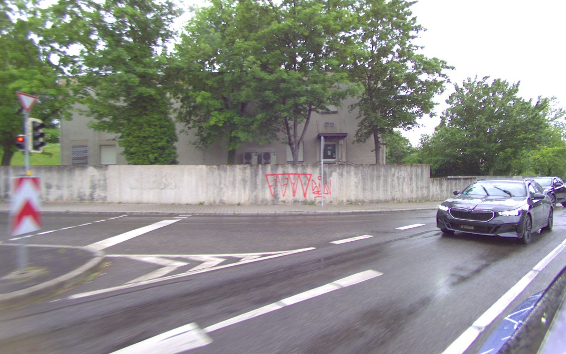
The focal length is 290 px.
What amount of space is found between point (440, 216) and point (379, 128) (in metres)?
9.83

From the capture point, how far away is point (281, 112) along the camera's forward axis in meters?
13.3

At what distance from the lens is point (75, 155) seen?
75.6 feet

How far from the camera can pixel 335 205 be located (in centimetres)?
1440

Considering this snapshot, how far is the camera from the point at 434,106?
17.6m

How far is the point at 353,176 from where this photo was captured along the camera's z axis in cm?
1535

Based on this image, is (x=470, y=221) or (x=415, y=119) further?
(x=415, y=119)

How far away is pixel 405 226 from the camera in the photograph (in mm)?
8901

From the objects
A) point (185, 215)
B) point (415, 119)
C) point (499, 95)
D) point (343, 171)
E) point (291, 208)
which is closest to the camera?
point (185, 215)

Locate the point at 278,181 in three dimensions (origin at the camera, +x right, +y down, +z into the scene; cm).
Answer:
(-4, 37, 1427)

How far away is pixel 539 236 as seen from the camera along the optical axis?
749cm

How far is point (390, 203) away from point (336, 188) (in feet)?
10.7

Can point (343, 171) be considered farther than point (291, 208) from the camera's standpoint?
Yes

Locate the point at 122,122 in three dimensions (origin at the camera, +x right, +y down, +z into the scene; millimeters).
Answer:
(-8807, -2761, 16428)

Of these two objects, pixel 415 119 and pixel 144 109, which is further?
pixel 415 119

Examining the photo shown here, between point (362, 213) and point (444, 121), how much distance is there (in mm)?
33127

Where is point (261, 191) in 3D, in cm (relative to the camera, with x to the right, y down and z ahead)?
(-88, 80, 1413)

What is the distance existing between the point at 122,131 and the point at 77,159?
1152cm

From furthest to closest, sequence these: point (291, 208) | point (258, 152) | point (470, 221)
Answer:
point (258, 152), point (291, 208), point (470, 221)

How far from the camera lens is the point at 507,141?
103 feet

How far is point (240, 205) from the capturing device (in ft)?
45.2

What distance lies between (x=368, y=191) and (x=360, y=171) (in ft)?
3.74

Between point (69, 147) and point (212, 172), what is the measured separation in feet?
53.5
